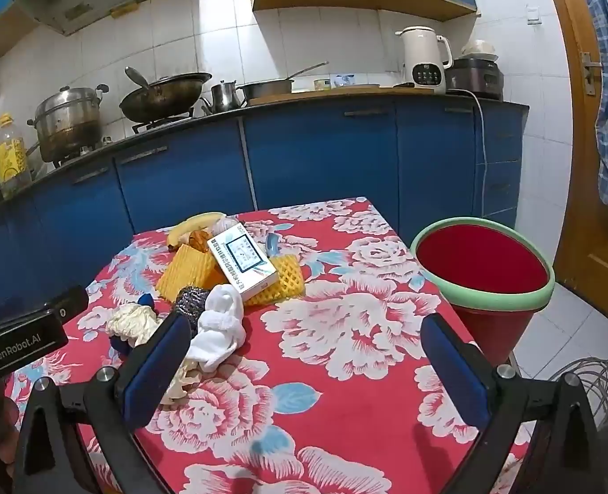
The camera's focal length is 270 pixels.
I need to know which of point 349,119 and point 326,424 is farther from the camera.

Point 349,119.

I need to know which of point 211,119 and point 308,266 is farther from the camera.

Point 211,119.

I need to know which of point 424,132 and point 442,415 is farther from the camera.

Point 424,132.

I'd like the distance from the camera to point 240,349.

24.4 centimeters.

